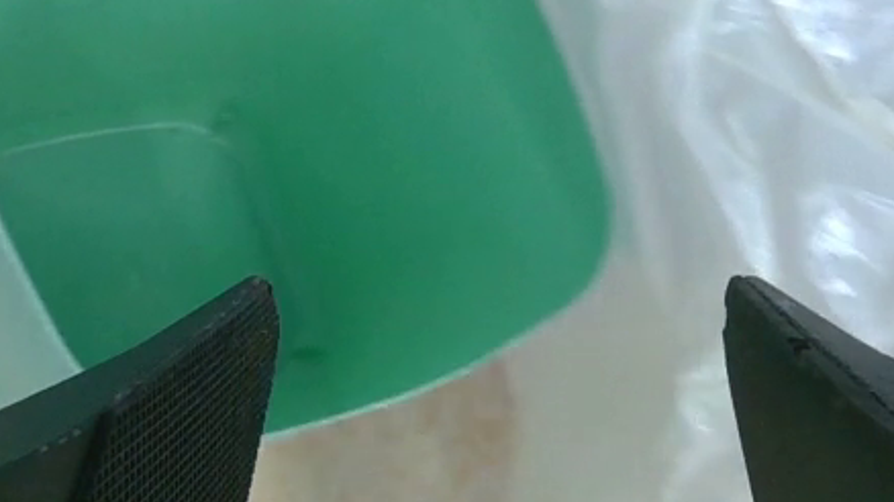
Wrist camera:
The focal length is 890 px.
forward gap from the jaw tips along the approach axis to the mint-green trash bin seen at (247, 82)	28.3 cm
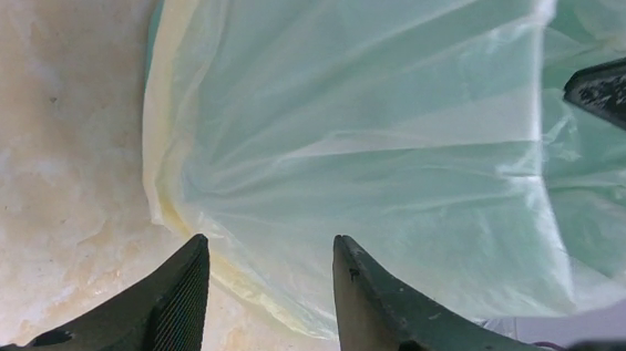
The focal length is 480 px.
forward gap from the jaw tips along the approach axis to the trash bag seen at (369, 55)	6.8 cm
